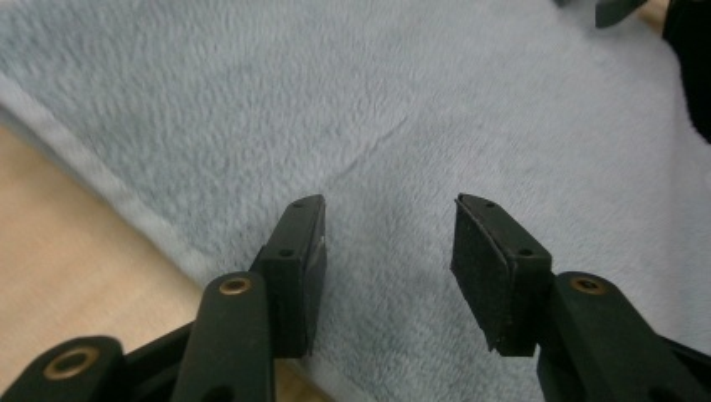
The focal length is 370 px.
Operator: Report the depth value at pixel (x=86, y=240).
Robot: 11.6 cm.
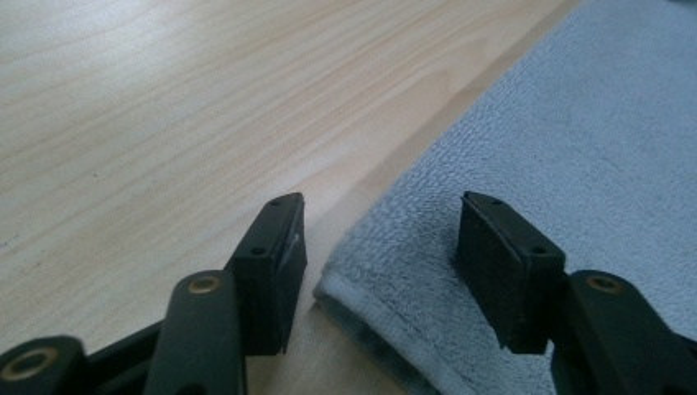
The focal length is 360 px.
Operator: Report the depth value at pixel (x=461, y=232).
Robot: 9.9 cm.
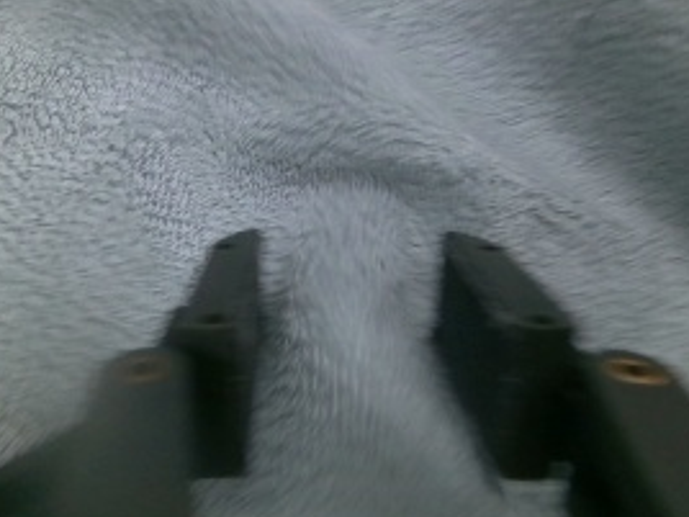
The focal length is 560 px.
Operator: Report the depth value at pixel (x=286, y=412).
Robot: 9.7 cm.
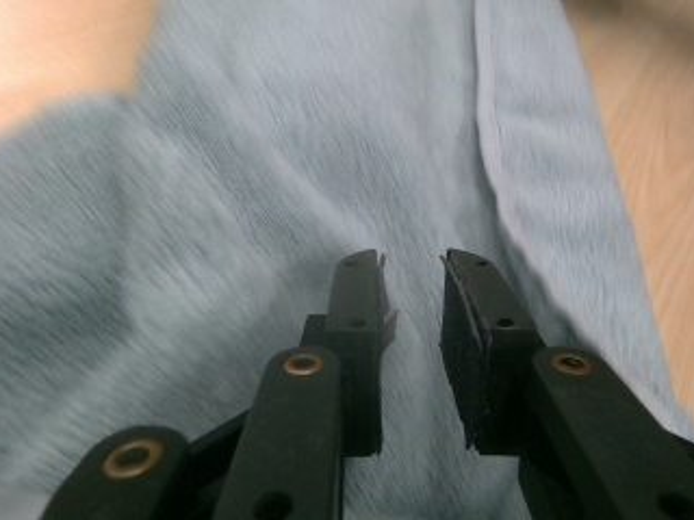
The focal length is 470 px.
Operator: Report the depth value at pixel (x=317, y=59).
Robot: 19.5 cm.
